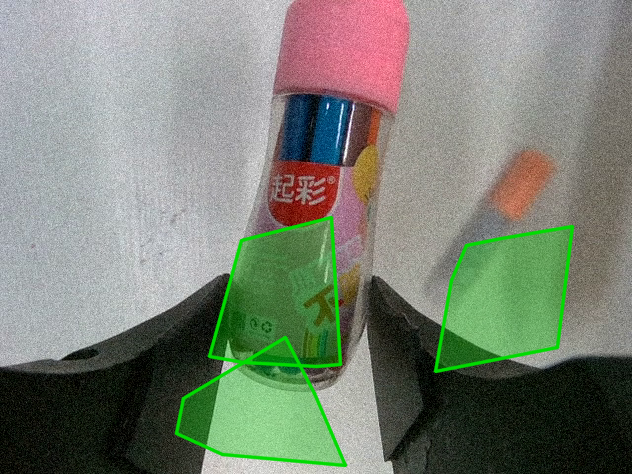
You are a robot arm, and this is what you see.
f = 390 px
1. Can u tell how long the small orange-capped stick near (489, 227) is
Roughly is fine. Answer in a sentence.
The maximum extent of the small orange-capped stick near (489, 227) is roughly 5 inches.
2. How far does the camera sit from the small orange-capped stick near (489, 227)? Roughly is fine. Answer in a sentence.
The distance from the camera to the small orange-capped stick near (489, 227) is 11 inches.
